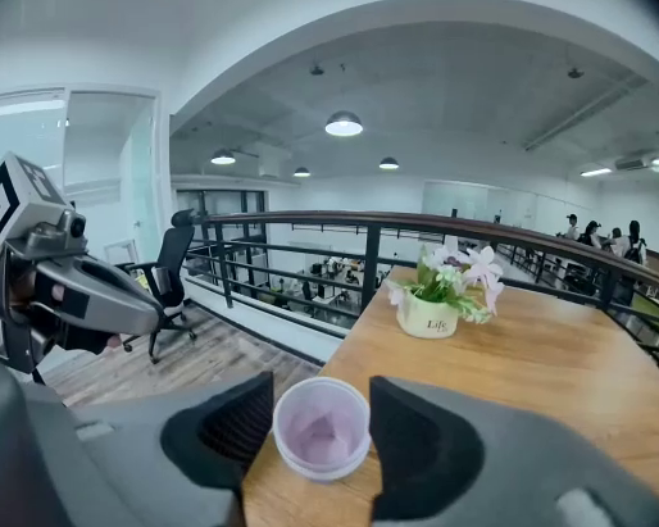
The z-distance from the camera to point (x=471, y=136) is 3.853 m.
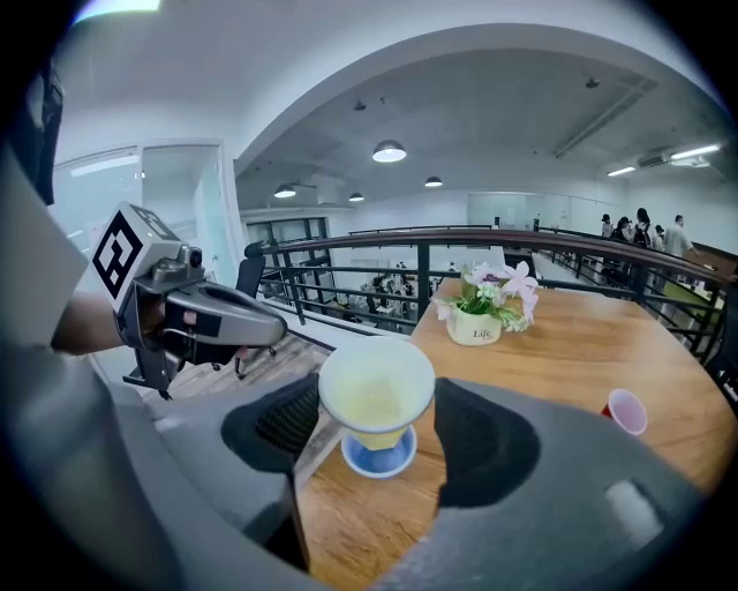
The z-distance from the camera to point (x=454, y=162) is 4.101 m.
